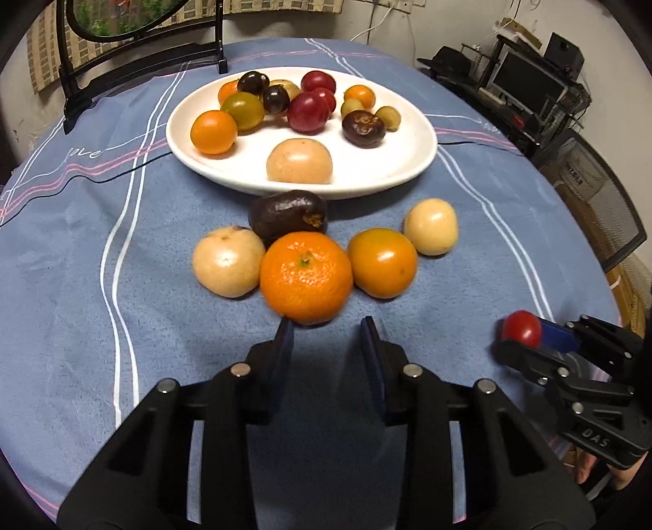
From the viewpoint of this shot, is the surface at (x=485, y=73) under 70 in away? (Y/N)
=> Y.
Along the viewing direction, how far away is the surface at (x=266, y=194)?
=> Roughly 5.7 in.
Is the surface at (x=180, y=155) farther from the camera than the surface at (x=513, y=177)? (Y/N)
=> N.
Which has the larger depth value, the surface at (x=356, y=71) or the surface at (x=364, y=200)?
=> The surface at (x=356, y=71).
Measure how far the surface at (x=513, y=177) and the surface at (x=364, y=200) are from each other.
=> Roughly 9.2 in.
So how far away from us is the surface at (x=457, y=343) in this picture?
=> Roughly 5.3 in.
